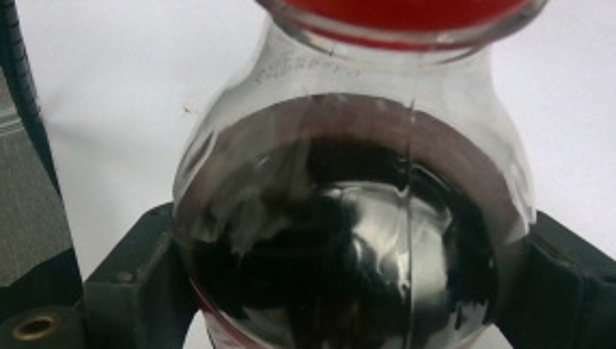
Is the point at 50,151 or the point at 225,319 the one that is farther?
the point at 50,151

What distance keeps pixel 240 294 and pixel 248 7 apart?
1.071 feet

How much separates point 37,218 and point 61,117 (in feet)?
2.723

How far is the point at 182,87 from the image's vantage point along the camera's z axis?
308mm

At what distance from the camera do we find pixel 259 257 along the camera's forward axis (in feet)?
0.247

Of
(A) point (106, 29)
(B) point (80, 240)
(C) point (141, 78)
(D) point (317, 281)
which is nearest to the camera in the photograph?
(D) point (317, 281)

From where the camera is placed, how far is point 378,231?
0.242 ft

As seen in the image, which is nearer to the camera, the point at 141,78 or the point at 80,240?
the point at 80,240

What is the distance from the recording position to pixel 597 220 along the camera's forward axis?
234mm

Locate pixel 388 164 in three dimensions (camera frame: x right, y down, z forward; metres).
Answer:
(0.013, -0.001, 0.075)

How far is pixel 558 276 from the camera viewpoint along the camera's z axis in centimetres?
8.1

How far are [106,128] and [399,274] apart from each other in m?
0.256

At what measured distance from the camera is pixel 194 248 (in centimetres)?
8.3

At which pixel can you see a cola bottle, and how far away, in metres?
(347, 268), 0.073 metres

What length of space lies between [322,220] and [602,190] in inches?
9.01

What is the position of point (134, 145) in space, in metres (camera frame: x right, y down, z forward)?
(-0.102, -0.017, 0.275)

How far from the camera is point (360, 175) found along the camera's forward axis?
0.075m

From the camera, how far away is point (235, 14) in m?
0.361
